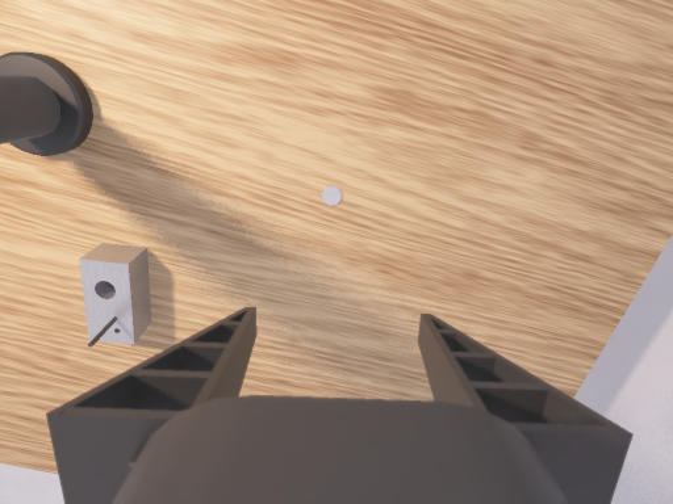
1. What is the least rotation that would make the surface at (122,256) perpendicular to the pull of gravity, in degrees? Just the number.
89
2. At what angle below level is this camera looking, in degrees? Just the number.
68
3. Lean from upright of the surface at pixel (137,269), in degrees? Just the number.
0
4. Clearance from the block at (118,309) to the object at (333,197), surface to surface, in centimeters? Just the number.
20
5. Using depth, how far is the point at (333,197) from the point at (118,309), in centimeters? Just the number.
25
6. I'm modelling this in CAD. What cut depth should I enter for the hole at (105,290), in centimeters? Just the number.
2
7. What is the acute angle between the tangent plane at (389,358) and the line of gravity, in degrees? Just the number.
90
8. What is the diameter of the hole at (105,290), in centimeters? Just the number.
2
